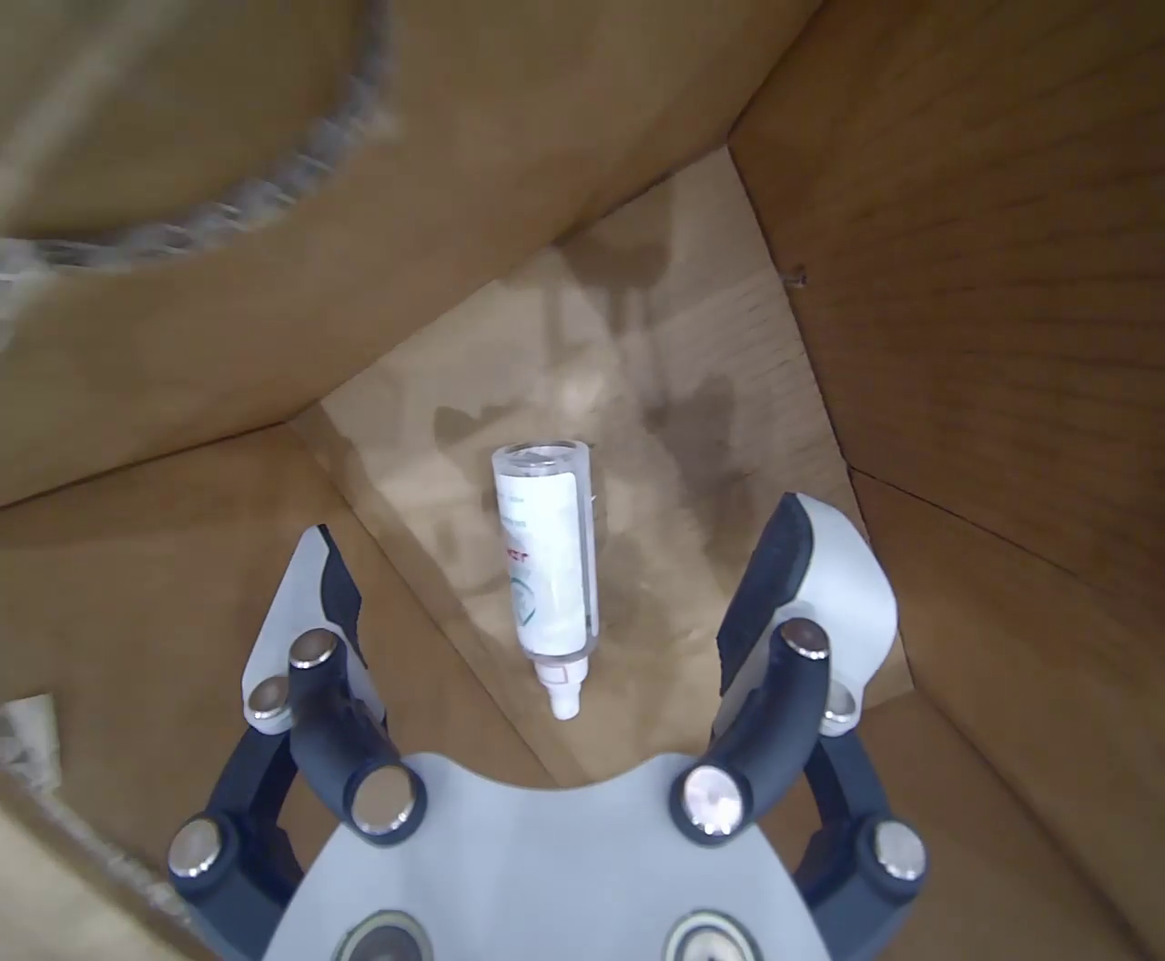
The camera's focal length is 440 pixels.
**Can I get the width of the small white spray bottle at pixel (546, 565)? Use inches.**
Somewhere near 1.5 inches.

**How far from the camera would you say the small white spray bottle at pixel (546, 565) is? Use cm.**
18.0 centimeters.

